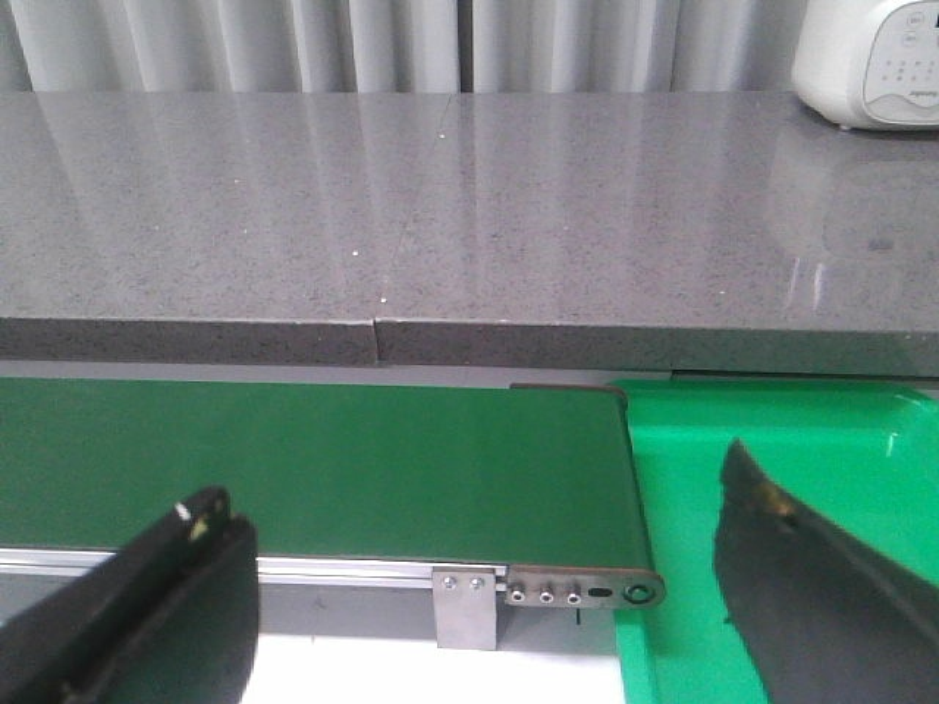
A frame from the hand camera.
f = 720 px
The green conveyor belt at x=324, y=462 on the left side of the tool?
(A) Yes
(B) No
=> A
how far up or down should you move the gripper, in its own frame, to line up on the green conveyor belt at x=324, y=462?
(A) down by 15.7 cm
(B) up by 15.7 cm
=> A
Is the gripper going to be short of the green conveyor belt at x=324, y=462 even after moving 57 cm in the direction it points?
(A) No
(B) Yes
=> A
